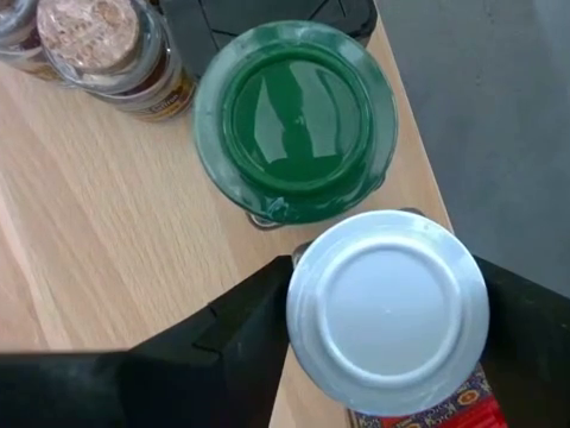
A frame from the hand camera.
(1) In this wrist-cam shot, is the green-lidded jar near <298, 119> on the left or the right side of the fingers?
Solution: left
